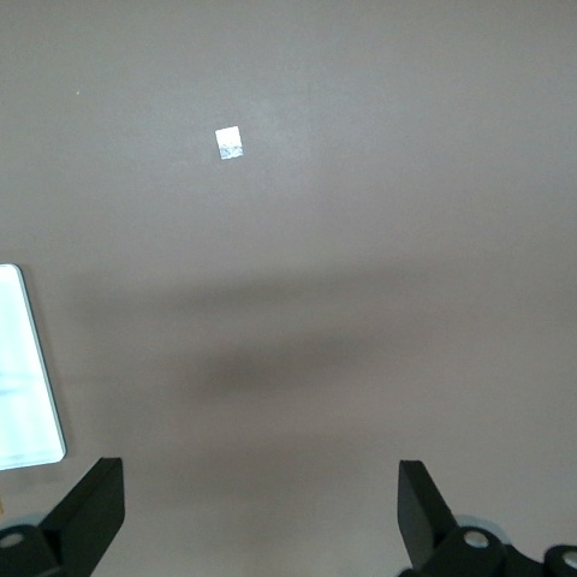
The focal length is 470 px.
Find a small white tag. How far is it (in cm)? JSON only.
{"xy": [230, 143], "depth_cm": 50.0}
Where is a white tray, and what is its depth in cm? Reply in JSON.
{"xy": [13, 374], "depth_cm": 53.1}
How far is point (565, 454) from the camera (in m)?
0.600
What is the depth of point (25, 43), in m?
0.468
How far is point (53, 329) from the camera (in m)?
0.528
